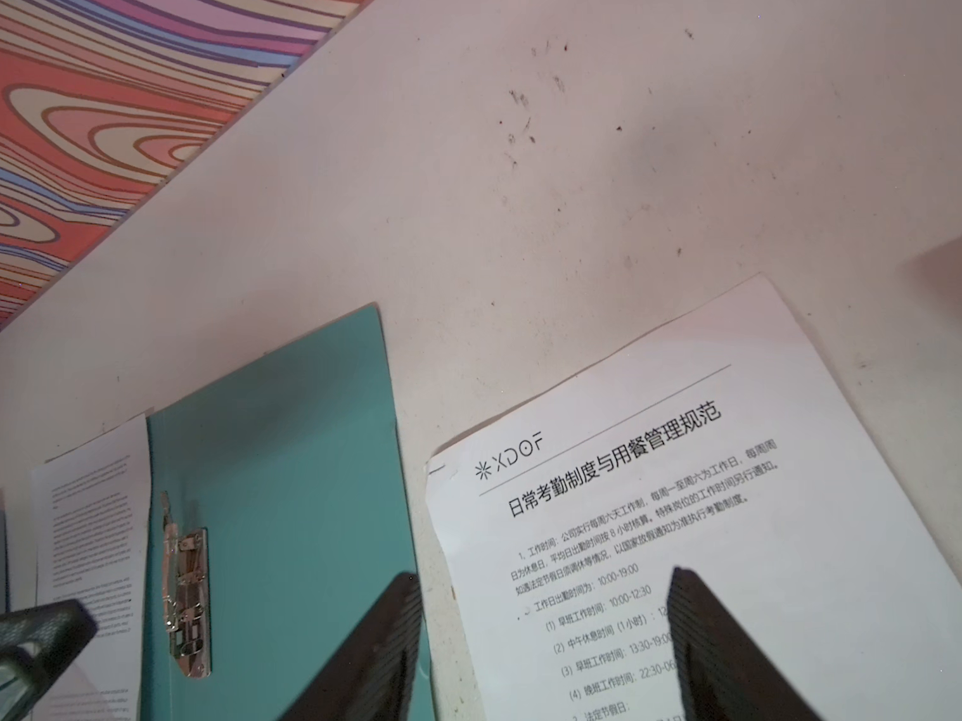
Q1. To look directly at the metal clip, should a person sharing the camera's viewpoint turn left or right?
[A] right
[B] left
A1. [B]

Q2. If this photo were printed on thin paper, held up to a light and viewed from the back, on which side would the folder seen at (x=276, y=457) be: right or left?
[A] left
[B] right
A2. [B]

